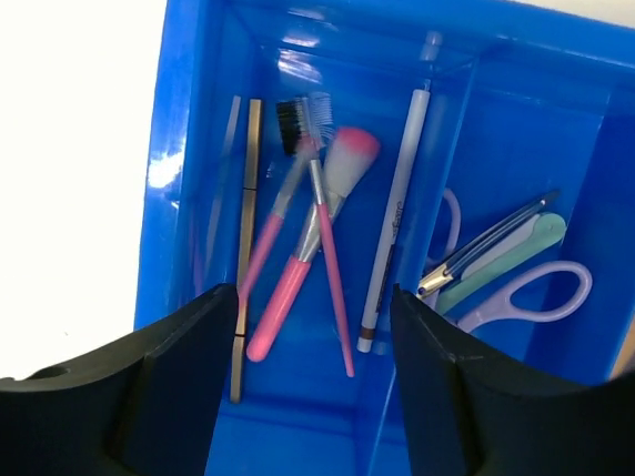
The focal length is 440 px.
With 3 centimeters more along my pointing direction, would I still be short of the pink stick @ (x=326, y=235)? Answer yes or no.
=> yes
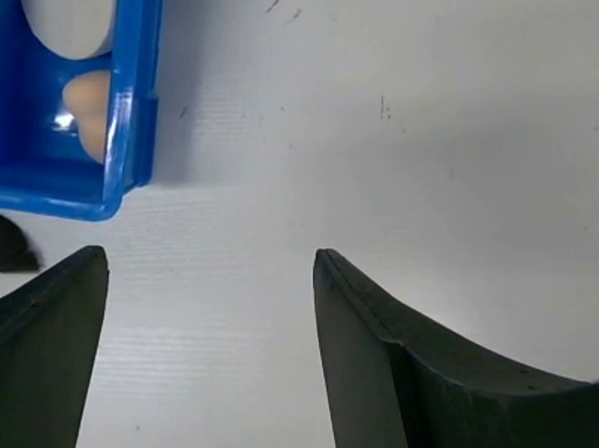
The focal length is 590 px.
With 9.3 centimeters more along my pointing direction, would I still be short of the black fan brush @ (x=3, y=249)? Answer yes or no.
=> yes
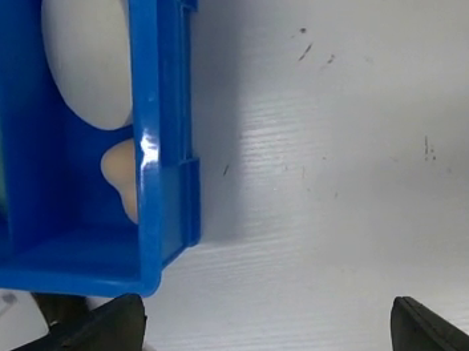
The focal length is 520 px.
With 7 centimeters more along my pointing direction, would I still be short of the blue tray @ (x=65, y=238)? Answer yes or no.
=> yes
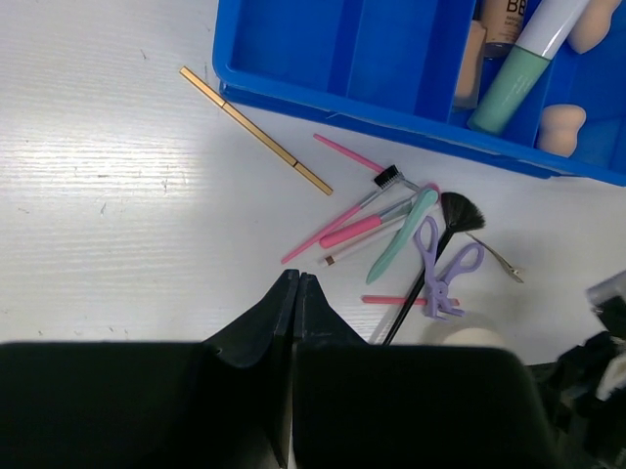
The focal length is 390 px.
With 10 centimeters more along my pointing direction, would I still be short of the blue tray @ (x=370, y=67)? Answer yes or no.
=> yes
